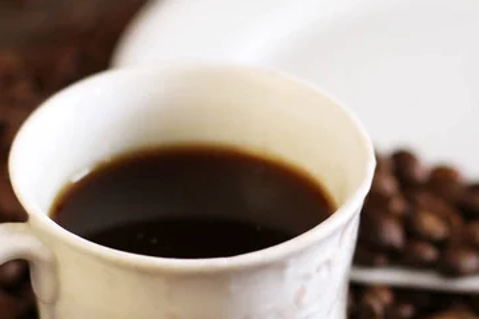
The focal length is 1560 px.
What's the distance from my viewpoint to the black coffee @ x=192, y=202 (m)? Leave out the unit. 0.334
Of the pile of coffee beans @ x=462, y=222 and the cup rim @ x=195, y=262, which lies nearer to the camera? cup rim
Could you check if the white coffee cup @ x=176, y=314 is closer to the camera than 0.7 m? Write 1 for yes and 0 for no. 1
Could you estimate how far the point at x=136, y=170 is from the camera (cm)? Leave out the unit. 33.9
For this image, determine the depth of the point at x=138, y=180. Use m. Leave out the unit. 0.337
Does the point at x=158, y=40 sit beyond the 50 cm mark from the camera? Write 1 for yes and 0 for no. 0
